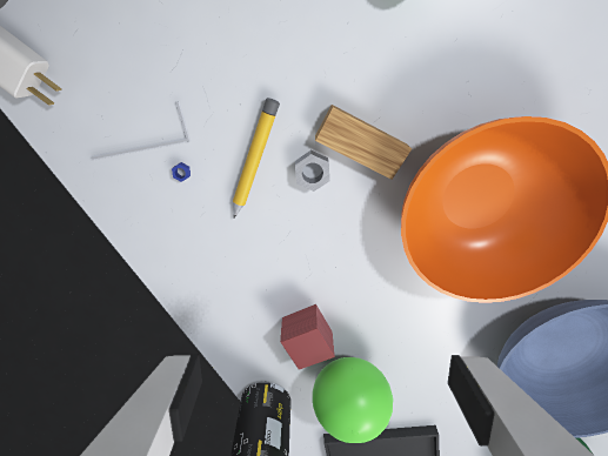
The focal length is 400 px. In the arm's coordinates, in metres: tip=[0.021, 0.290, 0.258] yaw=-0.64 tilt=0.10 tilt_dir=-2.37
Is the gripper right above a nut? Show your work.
Nut: at (314, 181)
Going straight down, the gripper lands at: (311, 159)
Error right in the picture ≈ 0.003 m
Error up in the picture ≈ -0.015 m
Picture right, in the arm's axes = (cos(yaw), sin(yaw)) = (cos(-0.64), sin(-0.64)) = (0.802, -0.597)
Picture up, in the arm's axes = (-sin(yaw), cos(yaw)) = (0.597, 0.802)
Move = error right × picture right + error up × picture up = 0.003 × (0.802, -0.597) + (-0.015) × (0.597, 0.802) = (-0.007, -0.014) m
New position = tip + move = (0.021, 0.290) + (-0.007, -0.014) = (0.014, 0.276) m
Length of the move = √((-0.007)² + (-0.014)²) = 0.016 m
Lined up (within 0.02 m)? 0.016 < 0.02, so yes
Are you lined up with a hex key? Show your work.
Hex key: at (152, 146)
Going straight down, the gripper lands at: (311, 159)
Error right in the picture ≈ -0.124 m
Error up in the picture ≈ 0.015 m
Picture right, in the arm's axes = (cos(yaw), sin(yaw)) = (cos(-0.64), sin(-0.64)) = (0.802, -0.597)
Picture up, in the arm's axes = (-sin(yaw), cos(yaw)) = (0.597, 0.802)
Move = error right × picture right + error up × picture up = -0.124 × (0.802, -0.597) + 0.015 × (0.597, 0.802) = (-0.090, 0.086) m
New position = tip + move = (0.021, 0.290) + (-0.090, 0.086) = (-0.069, 0.376) m
Length of the move = √((-0.090)² + 0.086²) = 0.124 m
Lined up (within 0.02 m)? 0.124 ≥ 0.02, so no
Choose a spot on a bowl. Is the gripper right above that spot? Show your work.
Bowl: at (506, 208)
Going straight down, the gripper lands at: (311, 159)
Error right in the picture ≈ 0.154 m
Error up in the picture ≈ -0.043 m
Picture right, in the arm's axes = (cos(yaw), sin(yaw)) = (cos(-0.64), sin(-0.64)) = (0.802, -0.597)
Picture up, in the arm's axes = (-sin(yaw), cos(yaw)) = (0.597, 0.802)
Move = error right × picture right + error up × picture up = 0.154 × (0.802, -0.597) + (-0.043) × (0.597, 0.802) = (0.098, -0.126) m
New position = tip + move = (0.021, 0.290) + (0.098, -0.126) = (0.119, 0.164) m
Length of the move = √(0.098² + (-0.126)²) = 0.160 m
Lined up (within 0.02 m)? 0.160 ≥ 0.02, so no
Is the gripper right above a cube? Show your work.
Cube: at (307, 337)
Going straight down, the gripper lands at: (311, 159)
Error right in the picture ≈ -0.005 m
Error up in the picture ≈ -0.147 m
Picture right, in the arm's axes = (cos(yaw), sin(yaw)) = (cos(-0.64), sin(-0.64)) = (0.802, -0.597)
Picture up, in the arm's axes = (-sin(yaw), cos(yaw)) = (0.597, 0.802)
Move = error right × picture right + error up × picture up = -0.005 × (0.802, -0.597) + (-0.147) × (0.597, 0.802) = (-0.092, -0.115) m
New position = tip + move = (0.021, 0.290) + (-0.092, -0.115) = (-0.071, 0.175) m
Length of the move = √((-0.092)² + (-0.115)²) = 0.147 m
Lined up (within 0.02 m)? 0.147 ≥ 0.02, so no
